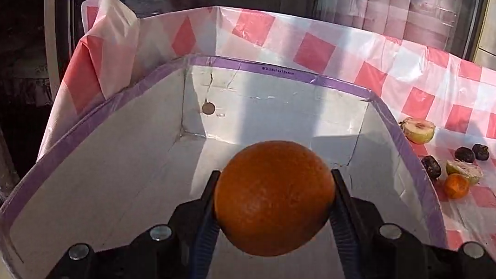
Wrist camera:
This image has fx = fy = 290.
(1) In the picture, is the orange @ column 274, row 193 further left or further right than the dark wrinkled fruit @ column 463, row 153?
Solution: left
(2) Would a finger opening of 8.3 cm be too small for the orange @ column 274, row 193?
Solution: No.
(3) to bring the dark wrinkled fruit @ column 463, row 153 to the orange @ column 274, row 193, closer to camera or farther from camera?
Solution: closer
